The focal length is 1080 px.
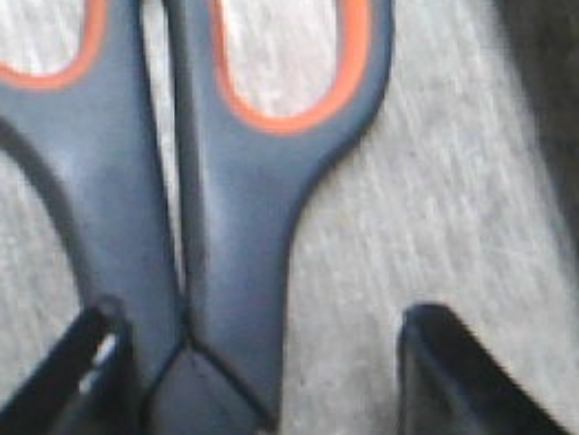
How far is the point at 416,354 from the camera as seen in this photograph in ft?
0.360

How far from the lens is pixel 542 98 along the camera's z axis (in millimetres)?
165

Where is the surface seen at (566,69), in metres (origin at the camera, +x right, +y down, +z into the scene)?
(0.040, -0.021, 0.154)

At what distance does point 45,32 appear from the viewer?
0.153 m

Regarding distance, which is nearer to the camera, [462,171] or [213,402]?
[213,402]

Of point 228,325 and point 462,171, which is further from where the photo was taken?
point 462,171

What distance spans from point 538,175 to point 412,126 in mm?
22

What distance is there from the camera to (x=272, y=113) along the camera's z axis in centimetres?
15.8

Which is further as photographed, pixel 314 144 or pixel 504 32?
pixel 504 32

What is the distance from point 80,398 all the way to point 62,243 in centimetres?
6.0

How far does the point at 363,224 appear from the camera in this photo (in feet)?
0.538

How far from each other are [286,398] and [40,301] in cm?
3.7

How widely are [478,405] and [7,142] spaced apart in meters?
0.079

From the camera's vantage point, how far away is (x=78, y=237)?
0.473 feet

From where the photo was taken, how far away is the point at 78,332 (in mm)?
108

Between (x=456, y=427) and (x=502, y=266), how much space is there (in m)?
0.075

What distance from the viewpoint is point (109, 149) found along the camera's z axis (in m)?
0.146

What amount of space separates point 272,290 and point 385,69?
37 millimetres

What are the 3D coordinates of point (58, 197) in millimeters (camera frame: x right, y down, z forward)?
(-31, -3, 145)

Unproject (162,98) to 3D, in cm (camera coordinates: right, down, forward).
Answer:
(-1.8, -1.7, 15.4)

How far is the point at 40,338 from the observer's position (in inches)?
5.92
